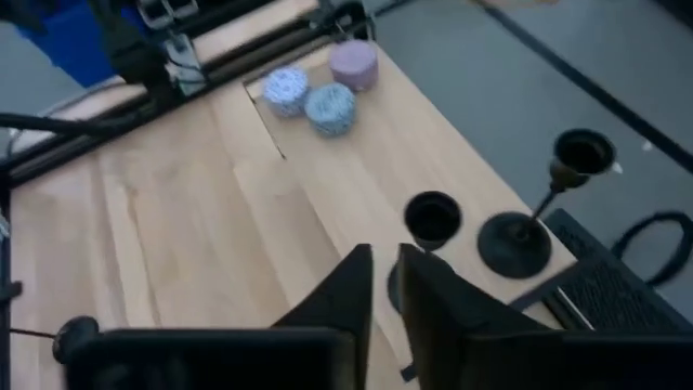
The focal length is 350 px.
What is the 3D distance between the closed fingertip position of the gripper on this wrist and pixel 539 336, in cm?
7.2

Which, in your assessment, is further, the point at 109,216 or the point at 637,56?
the point at 637,56

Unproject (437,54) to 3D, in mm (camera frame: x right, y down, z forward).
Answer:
(476, -755, 1853)

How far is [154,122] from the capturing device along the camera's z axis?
2.373 feet

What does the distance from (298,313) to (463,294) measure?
0.111 feet

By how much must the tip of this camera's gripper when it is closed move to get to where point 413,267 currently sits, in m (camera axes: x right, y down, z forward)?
(0.005, -0.001, -0.022)

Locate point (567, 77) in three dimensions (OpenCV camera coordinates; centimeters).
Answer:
(104.9, -56.9, 165.6)

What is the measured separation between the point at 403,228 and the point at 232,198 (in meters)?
0.349

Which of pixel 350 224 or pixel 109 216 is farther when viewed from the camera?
pixel 109 216

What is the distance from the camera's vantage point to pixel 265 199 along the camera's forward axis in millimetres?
594

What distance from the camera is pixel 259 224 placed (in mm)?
574

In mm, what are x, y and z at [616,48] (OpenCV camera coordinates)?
(1307, -723, 1686)

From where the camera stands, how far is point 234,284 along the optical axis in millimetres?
533

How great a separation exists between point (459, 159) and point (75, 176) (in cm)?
73.1

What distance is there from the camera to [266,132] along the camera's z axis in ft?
2.175

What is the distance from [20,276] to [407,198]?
26.83 inches

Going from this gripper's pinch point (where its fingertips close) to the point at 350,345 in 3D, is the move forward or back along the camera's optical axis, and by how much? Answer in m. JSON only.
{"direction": "back", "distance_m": 0.061}

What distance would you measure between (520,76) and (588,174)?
5.776ft

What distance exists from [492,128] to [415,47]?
66.3 cm

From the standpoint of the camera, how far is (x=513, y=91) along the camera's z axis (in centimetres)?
166.9

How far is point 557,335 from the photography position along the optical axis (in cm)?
3.6

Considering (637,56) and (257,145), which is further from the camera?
(637,56)

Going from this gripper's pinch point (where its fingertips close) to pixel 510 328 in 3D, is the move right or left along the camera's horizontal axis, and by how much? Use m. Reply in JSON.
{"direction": "right", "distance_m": 0.016}

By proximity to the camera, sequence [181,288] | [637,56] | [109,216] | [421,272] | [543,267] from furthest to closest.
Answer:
[637,56]
[109,216]
[181,288]
[543,267]
[421,272]

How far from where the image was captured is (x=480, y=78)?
1.738 m

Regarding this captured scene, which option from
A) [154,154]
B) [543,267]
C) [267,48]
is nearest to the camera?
[543,267]

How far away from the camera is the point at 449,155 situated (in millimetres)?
407
